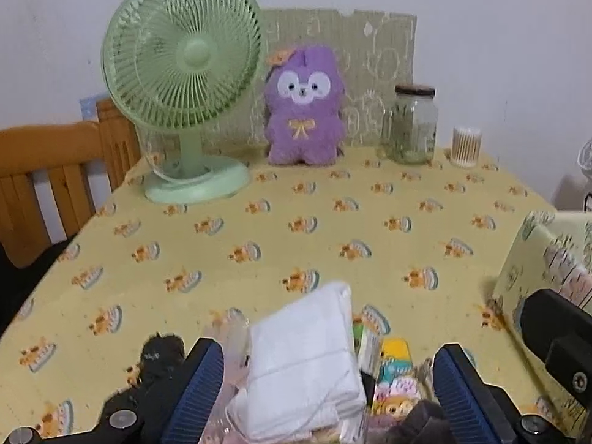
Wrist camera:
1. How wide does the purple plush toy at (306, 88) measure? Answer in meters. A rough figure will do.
I'd put it at 0.13 meters.
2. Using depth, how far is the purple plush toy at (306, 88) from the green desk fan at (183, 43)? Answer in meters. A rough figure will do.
Roughly 0.27 meters in a straight line.
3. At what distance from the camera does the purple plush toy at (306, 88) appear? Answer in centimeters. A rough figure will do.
60 centimeters, roughly.
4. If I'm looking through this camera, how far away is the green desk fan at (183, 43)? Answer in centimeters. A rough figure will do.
The depth is 37 centimeters.
